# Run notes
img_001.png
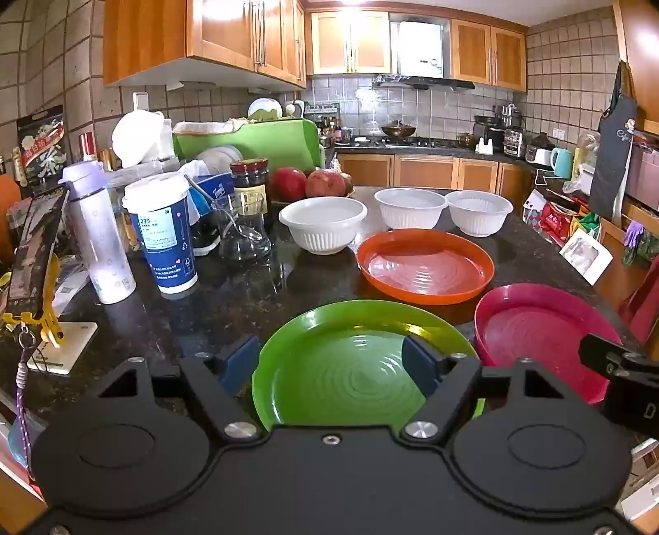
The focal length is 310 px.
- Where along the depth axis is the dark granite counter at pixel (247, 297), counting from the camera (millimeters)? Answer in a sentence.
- The dark granite counter at pixel (247, 297) is at a depth of 376 mm.
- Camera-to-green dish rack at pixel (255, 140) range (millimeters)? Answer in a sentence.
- Looking through the camera, the green dish rack at pixel (255, 140) is about 736 mm away.
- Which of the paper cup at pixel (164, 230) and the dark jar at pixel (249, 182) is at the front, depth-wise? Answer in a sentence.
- Between the paper cup at pixel (164, 230) and the dark jar at pixel (249, 182), the one closer to the camera is the paper cup.
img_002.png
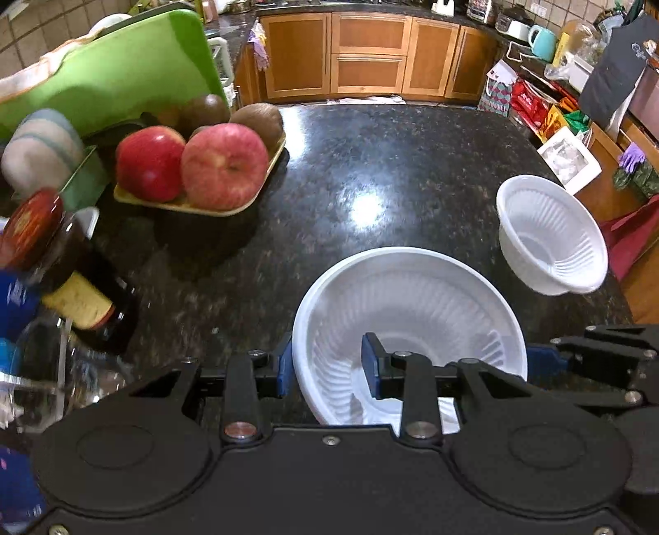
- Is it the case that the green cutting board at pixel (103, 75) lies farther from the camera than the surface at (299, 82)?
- No.
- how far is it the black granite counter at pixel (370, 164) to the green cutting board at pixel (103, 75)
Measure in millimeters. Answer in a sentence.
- The segment joining the black granite counter at pixel (370, 164) and the green cutting board at pixel (103, 75) has a length of 397 mm.
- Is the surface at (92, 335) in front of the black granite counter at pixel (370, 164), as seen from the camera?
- Yes.
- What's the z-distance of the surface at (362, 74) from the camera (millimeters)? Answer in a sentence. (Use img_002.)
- The depth of the surface at (362, 74) is 2132 mm.
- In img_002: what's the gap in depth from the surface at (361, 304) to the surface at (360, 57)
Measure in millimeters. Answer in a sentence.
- Seen from the camera, the surface at (360, 57) lies further off than the surface at (361, 304) by about 1802 mm.
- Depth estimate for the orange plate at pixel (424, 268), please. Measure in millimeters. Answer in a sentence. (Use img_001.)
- Seen from the camera, the orange plate at pixel (424, 268) lies at a depth of 419 mm.
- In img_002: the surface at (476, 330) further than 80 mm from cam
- Yes.
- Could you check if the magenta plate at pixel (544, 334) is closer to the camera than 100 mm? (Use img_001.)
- No.
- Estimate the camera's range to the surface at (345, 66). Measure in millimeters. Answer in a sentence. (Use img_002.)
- The camera sees the surface at (345, 66) at a depth of 2048 mm.
